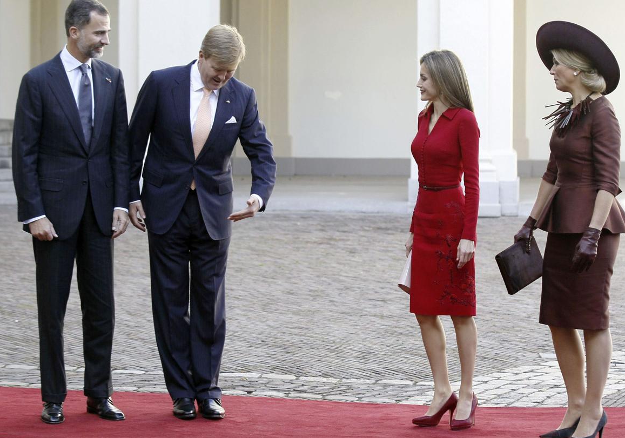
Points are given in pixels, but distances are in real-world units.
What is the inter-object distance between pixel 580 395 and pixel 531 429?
30cm

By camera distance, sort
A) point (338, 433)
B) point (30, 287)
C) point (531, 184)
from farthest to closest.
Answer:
point (531, 184) → point (30, 287) → point (338, 433)

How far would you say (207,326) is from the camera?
31.7 ft

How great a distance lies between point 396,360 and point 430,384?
1142 millimetres

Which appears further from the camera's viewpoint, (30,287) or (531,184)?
(531,184)

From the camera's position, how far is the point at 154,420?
924cm

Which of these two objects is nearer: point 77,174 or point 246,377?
point 77,174

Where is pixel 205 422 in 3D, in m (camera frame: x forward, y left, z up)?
(9.30, 0.49, -0.93)

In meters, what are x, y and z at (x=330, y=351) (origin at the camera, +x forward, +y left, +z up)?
(12.59, -0.11, -0.82)

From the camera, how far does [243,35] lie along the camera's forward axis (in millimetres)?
42217

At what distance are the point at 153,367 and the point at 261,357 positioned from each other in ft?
2.51

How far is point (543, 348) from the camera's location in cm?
1271

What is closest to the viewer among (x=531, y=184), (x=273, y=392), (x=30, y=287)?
(x=273, y=392)

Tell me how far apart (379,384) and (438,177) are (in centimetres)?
215

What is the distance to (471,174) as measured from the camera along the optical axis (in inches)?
354

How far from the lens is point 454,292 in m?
9.09

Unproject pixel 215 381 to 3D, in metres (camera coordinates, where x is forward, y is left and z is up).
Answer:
(9.64, 0.46, -0.77)

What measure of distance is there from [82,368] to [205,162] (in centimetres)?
249

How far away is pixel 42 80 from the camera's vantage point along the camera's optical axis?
9.16m

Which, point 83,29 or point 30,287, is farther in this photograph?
point 30,287

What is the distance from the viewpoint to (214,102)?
9.58 metres

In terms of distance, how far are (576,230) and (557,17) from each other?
3274 cm

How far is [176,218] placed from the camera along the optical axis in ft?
31.1
